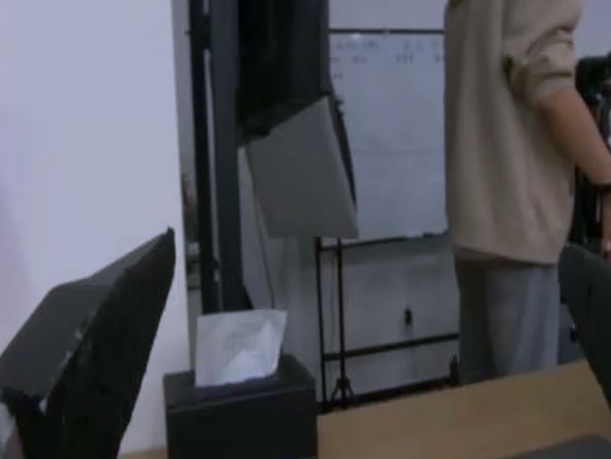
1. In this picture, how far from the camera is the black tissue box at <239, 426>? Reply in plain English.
The camera sees the black tissue box at <239, 426> at a depth of 66.8 cm.
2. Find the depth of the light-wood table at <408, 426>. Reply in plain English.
Looking through the camera, the light-wood table at <408, 426> is about 79.1 cm away.
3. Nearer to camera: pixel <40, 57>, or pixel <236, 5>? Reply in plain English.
Comparing how far pixel <40, 57> and pixel <236, 5> are from the camera, the nearer is pixel <40, 57>.
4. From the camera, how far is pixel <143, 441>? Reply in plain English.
Pixel <143, 441> has a depth from the camera of 78.5 cm.
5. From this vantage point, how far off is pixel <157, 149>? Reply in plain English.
In camera coordinates, pixel <157, 149> has a depth of 77.5 cm.
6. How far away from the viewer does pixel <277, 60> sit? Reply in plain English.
Pixel <277, 60> sits 82.7 cm from the camera.
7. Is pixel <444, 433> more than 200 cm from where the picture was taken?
No
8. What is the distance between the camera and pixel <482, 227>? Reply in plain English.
Relative to the camera, pixel <482, 227> sits at a depth of 128.9 cm.
